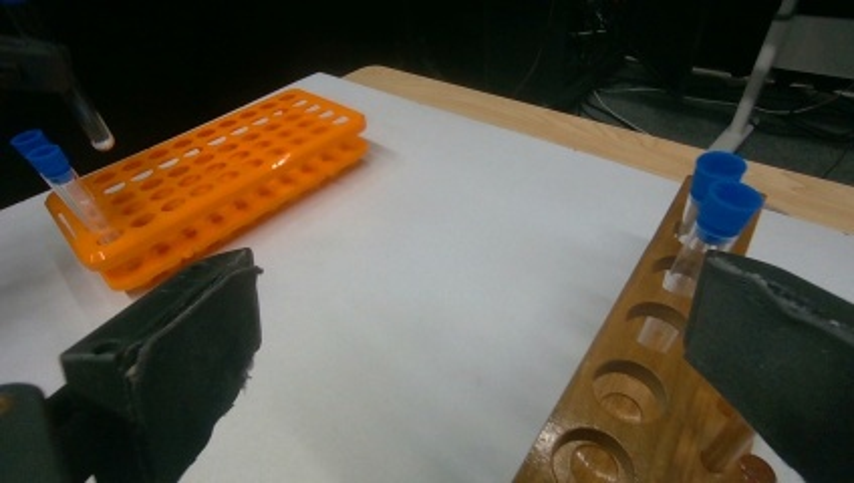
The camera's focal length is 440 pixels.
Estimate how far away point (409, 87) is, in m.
0.60
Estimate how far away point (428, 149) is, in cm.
43.5
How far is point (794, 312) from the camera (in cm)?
6.4
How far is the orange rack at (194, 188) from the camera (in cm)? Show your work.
True size ~ 23.9 cm
Edge pixels: (75, 252), (356, 112)
Apparent size = sqrt((356 - 75)**2 + (252 - 112)**2) = 314 px
Distance = focal length * true size / apparent size = 440 * 23.9 / 314 = 33.5 cm
